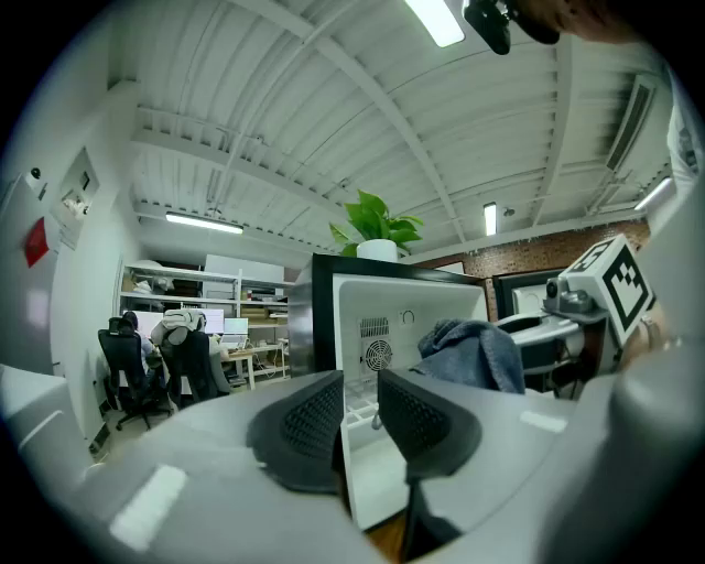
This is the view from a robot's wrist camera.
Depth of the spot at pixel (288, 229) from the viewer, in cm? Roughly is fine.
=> It's about 323 centimetres away.
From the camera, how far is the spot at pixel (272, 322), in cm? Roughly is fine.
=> The depth is 300 centimetres.
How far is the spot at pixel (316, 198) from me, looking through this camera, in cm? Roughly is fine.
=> I'd estimate 227 centimetres.
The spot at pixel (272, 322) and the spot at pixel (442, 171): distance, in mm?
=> It comes to 3770 millimetres.
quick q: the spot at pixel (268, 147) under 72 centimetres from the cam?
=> No
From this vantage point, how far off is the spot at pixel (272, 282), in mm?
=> It's about 3105 millimetres away.
